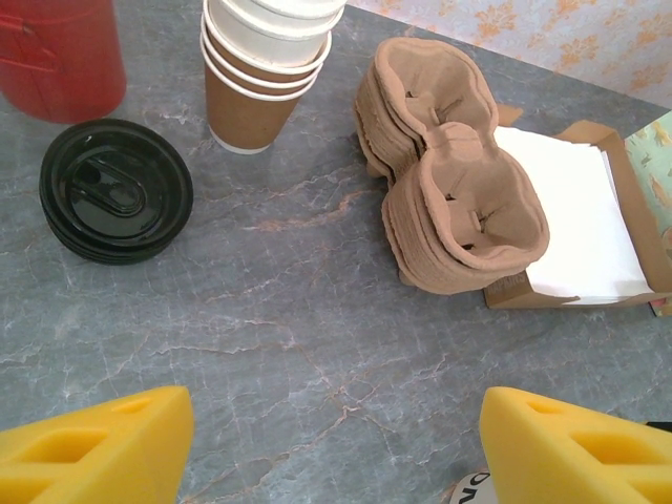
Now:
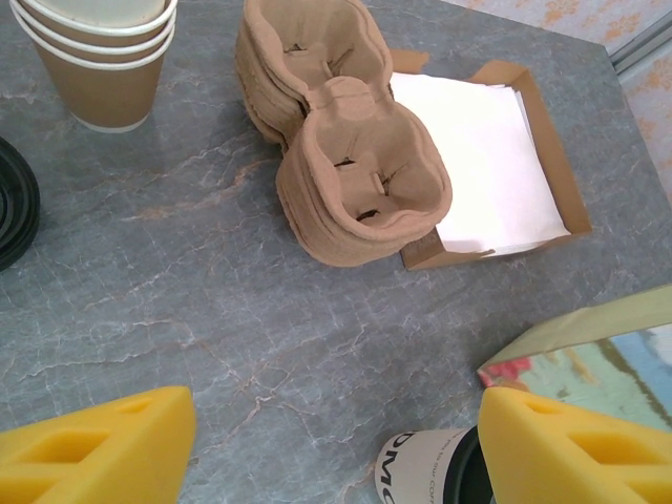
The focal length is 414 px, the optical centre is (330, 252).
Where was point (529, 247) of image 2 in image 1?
[612, 300]
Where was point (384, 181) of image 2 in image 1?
[481, 219]
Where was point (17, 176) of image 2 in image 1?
[179, 180]
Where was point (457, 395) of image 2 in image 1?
hidden
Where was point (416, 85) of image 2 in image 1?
[509, 136]
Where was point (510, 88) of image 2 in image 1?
[596, 148]
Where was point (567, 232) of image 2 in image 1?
[650, 290]
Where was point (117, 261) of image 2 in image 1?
[236, 264]
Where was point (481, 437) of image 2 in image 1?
on the gripper
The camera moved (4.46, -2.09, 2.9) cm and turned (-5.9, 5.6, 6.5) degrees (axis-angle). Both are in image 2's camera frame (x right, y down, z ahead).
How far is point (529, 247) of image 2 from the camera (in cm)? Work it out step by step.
In image 1: (612, 300)
Lens distortion: small
With the camera's turn undone = (612, 300) rotated by (5.9, -5.6, -6.5) degrees = (557, 228)
Shift in x = 557 - 529 = 28 px
Pixels from centre = 557 - 330 = 227 px
Depth = (focal length × move right - pixels from centre × move ahead) / shift = (414 × 4.46 - 227 × 2.9) / 28 = (1846.44 - 658.3) / 28 = 1188.14 / 28 = 42.4 cm
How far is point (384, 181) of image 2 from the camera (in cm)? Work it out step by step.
In image 1: (481, 219)
Lens distortion: small
With the camera's turn undone = (481, 219) rotated by (5.9, -5.6, -6.5) degrees = (432, 163)
Shift in x = 432 - 384 = 48 px
Pixels from centre = 432 - 330 = 102 px
Depth = (focal length × move right - pixels from centre × move ahead) / shift = (414 × 4.46 - 102 × 2.9) / 48 = (1846.44 - 295.8) / 48 = 1550.64 / 48 = 32.3 cm
